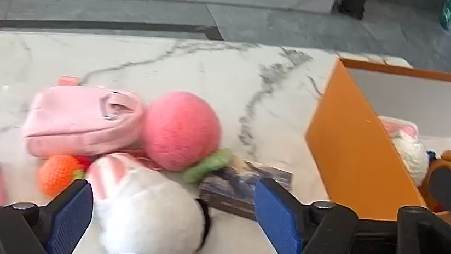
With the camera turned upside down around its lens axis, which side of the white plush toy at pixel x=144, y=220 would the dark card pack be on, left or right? left
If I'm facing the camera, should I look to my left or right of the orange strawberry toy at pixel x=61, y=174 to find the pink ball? left
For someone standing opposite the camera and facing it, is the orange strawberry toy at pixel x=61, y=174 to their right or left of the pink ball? right
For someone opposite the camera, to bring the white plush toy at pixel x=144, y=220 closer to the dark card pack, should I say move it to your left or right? left
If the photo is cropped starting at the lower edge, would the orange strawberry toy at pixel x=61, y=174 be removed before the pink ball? yes
